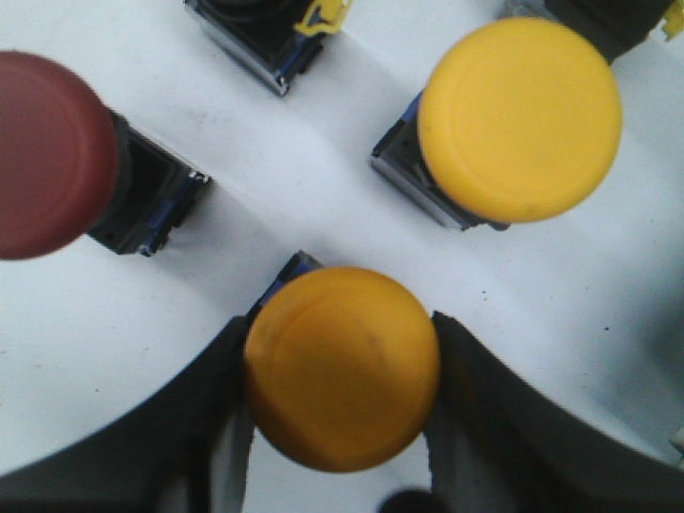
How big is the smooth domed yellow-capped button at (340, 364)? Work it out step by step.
True size: about 3.9 cm
Endpoints: (316, 470), (364, 268)
Apparent size = sqrt((364 - 316)^2 + (470 - 268)^2) = 208 px
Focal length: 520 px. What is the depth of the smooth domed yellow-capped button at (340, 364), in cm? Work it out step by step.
Depth = focal length * true size / apparent size = 520 * 3.9 / 208 = 9.8 cm
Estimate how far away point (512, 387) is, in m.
0.089
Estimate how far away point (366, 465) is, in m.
0.099
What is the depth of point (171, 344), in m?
0.170
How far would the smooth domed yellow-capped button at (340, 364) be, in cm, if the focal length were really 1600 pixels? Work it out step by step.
Depth = focal length * true size / apparent size = 1600 * 3.9 / 208 = 30.0 cm
